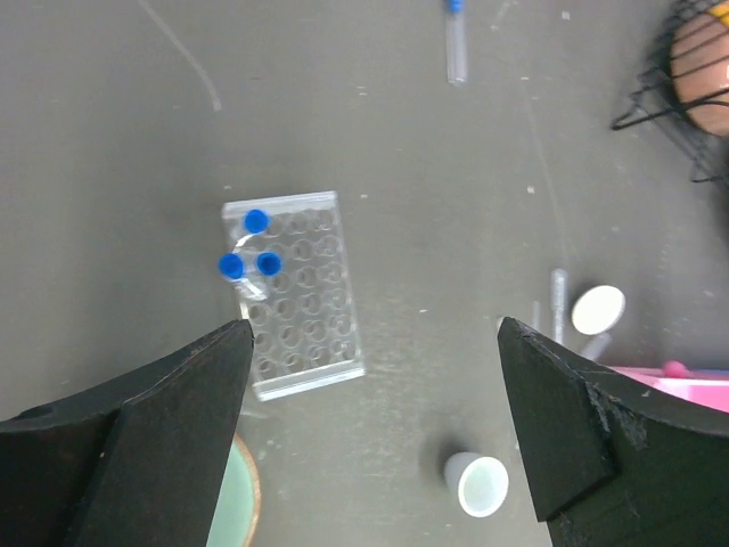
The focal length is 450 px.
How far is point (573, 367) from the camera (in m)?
0.099
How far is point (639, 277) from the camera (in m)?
0.468
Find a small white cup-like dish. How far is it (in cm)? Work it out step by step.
Position in the image: (476, 478)
Edge pixels: (476, 454), (476, 516)
Apparent span = 516 - 454 = 62 px
Physical span ≈ 4.8 cm
Depth = focal length * physical span / apparent span = 450 * 4.8 / 62 = 34.8 cm
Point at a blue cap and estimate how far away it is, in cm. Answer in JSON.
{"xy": [256, 219], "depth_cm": 24.6}
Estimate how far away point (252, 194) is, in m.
0.327
